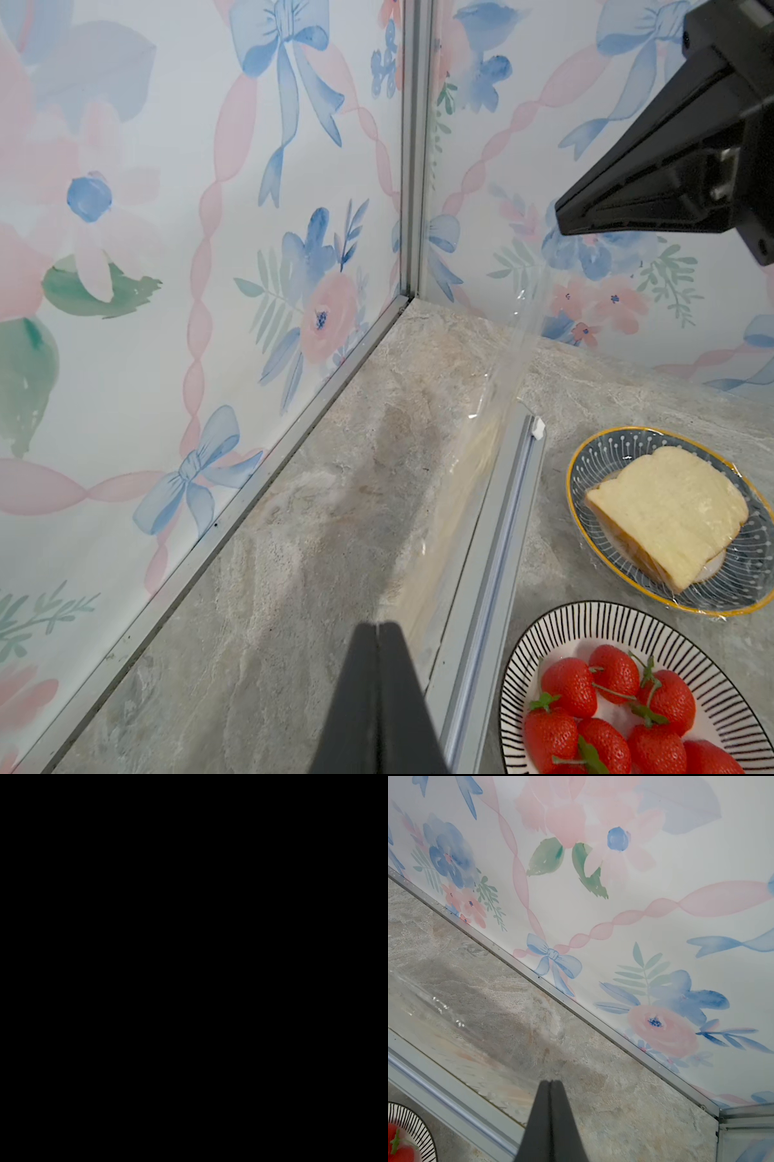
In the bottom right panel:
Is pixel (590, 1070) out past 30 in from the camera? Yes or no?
no
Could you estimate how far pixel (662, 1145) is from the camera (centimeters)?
~43.2 cm
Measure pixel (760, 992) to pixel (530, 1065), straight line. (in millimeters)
~391 mm
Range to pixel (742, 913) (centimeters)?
~29.1 cm
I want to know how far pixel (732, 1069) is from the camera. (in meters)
~0.454 m
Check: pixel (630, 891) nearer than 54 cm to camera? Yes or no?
yes
